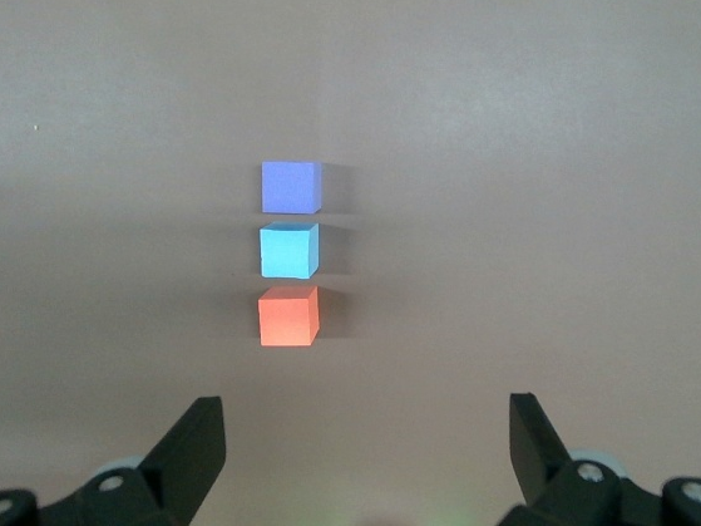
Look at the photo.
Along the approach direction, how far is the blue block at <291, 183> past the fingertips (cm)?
~41.2 cm

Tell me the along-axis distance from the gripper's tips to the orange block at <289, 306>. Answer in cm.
~42.3 cm

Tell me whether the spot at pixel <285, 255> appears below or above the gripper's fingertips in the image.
Above

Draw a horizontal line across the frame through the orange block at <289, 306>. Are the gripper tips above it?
No

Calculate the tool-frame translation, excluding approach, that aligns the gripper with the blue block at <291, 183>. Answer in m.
Left by 0.111 m / up by 0.062 m

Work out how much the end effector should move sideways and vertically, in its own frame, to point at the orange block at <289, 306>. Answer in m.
Left by 0.120 m / down by 0.088 m

